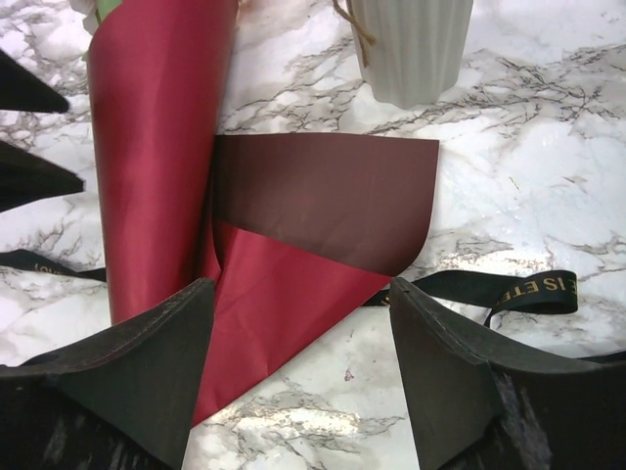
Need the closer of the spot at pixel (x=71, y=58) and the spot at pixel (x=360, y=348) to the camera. spot at pixel (x=360, y=348)
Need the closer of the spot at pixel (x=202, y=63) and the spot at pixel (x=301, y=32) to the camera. spot at pixel (x=202, y=63)
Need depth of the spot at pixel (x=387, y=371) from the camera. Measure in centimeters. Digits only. 28.5
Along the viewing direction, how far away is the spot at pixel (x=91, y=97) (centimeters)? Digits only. 30.7
